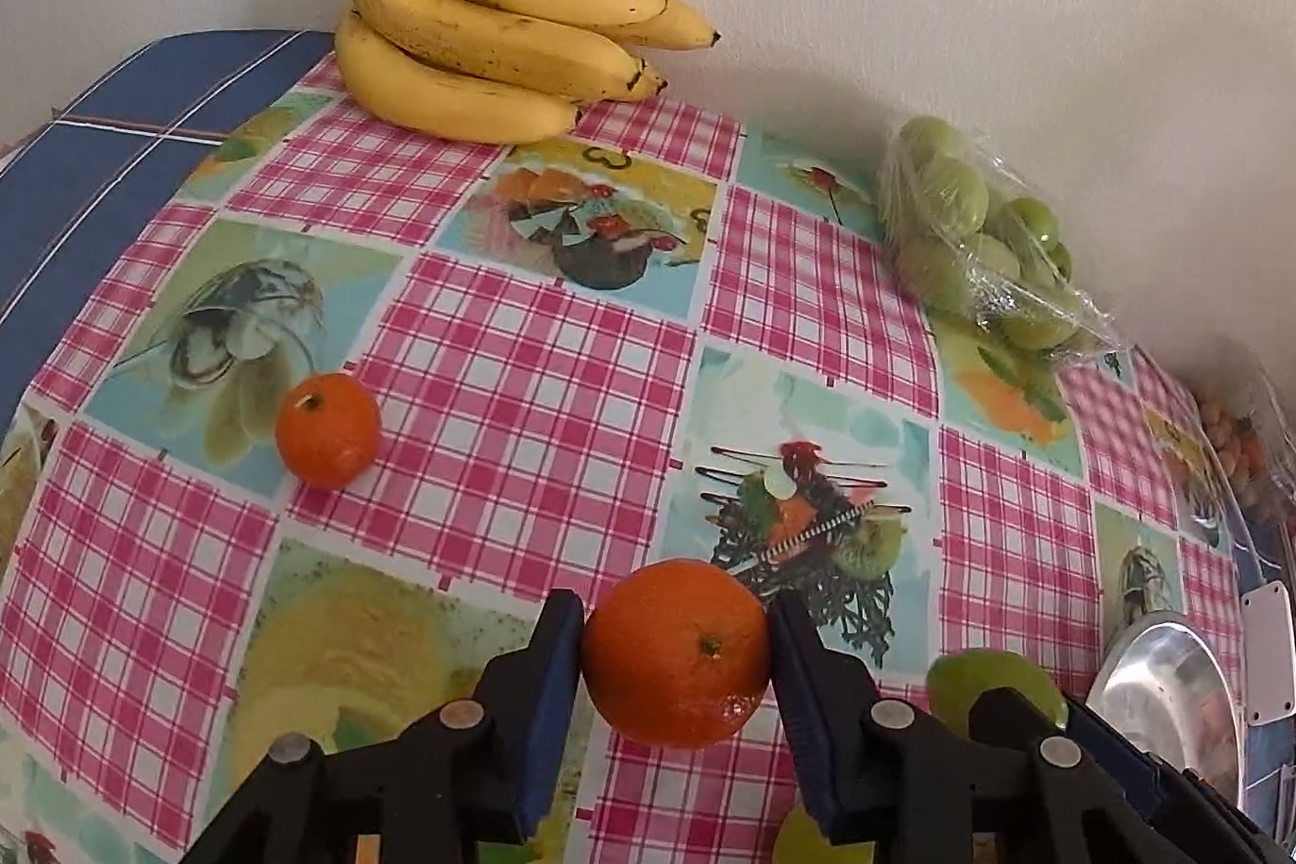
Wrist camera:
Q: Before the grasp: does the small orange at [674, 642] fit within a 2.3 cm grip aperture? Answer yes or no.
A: no
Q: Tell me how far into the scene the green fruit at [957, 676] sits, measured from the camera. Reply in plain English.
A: Seen from the camera, the green fruit at [957, 676] lies at a depth of 15.6 cm.
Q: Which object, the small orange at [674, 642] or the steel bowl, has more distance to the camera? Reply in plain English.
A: Of the pair the small orange at [674, 642] and the steel bowl, the one farther out is the steel bowl.
